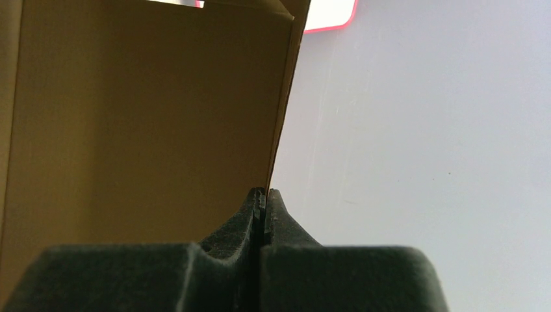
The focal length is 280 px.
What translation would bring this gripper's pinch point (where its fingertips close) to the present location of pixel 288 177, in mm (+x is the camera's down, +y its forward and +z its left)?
(22, 420, -28)

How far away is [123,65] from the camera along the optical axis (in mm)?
198

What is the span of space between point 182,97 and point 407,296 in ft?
0.64

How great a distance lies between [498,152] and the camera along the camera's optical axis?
50.3 cm

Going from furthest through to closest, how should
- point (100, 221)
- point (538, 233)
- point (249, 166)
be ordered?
point (538, 233)
point (100, 221)
point (249, 166)

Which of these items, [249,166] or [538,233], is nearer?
[249,166]

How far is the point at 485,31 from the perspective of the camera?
0.49 m

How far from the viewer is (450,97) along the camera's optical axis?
1.685ft

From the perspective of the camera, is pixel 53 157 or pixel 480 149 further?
pixel 480 149

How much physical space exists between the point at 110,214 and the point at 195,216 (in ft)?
0.23

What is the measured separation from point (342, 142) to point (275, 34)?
0.39 meters

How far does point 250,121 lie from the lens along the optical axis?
0.627 feet

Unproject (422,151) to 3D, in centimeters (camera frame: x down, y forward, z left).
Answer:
(-1.2, 52.9, -27.3)

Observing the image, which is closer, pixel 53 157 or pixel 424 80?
pixel 53 157

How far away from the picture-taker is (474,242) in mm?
522

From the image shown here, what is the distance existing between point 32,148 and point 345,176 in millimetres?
474

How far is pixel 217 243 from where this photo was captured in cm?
7.6

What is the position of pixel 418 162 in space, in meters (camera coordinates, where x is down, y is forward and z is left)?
(0.010, 0.532, -0.267)

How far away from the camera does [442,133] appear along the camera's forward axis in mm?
520

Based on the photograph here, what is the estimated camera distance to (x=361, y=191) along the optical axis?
55.3cm

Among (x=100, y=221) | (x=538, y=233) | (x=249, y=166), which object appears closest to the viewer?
(x=249, y=166)

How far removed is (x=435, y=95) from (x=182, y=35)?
0.48 metres

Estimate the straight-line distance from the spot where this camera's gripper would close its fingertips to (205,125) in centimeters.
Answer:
7.8

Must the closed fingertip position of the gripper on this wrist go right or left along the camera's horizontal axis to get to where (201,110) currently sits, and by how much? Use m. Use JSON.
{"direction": "left", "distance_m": 0.048}

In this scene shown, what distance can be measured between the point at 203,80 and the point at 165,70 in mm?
28

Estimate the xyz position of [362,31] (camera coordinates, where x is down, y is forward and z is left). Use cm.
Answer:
(-24.1, 53.5, -16.2)

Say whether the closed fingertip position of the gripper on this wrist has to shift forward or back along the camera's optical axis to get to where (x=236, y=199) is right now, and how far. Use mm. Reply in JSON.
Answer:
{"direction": "forward", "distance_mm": 46}
